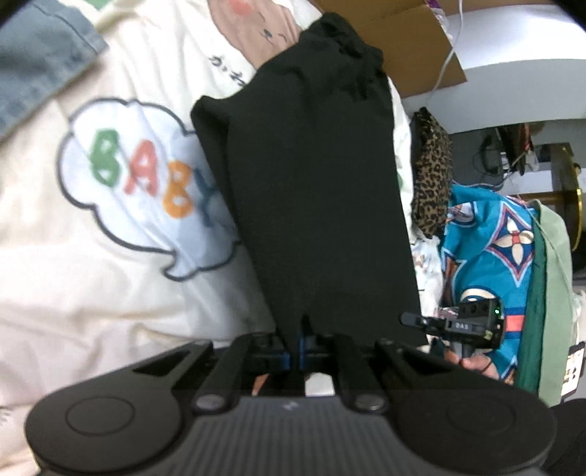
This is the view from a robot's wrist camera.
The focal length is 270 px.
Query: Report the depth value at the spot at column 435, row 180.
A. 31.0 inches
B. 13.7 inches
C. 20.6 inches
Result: C. 20.6 inches
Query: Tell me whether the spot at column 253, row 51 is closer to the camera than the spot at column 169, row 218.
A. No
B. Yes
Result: A. No
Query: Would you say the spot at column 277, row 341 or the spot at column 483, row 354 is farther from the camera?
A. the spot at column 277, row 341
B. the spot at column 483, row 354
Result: B. the spot at column 483, row 354
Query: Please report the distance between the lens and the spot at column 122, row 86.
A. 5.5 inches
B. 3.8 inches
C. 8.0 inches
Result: A. 5.5 inches
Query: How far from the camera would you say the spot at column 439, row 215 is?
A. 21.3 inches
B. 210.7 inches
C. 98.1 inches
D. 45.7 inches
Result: A. 21.3 inches
